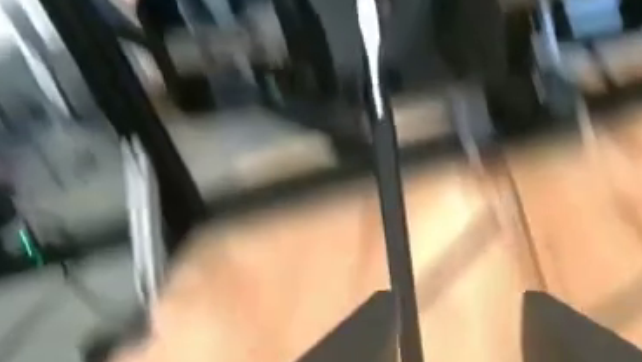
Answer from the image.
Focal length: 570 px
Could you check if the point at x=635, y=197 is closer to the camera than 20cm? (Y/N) N.
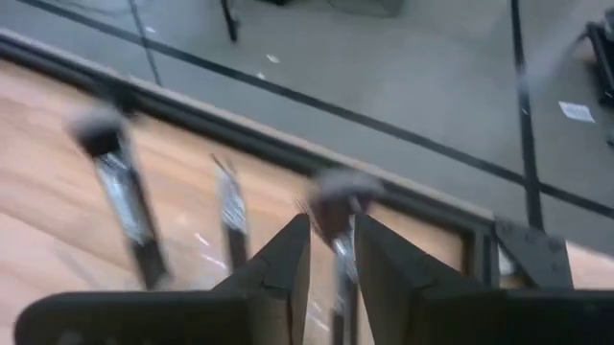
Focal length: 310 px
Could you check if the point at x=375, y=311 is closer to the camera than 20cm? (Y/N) Y.
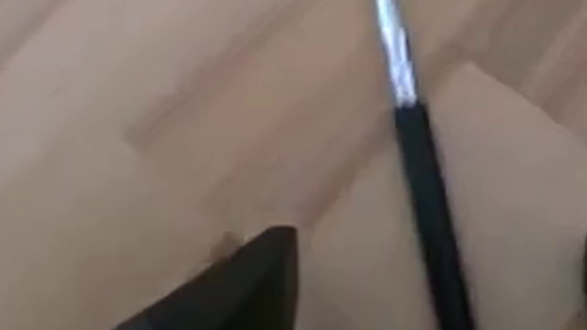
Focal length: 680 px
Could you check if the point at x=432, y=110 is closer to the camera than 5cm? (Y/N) N.
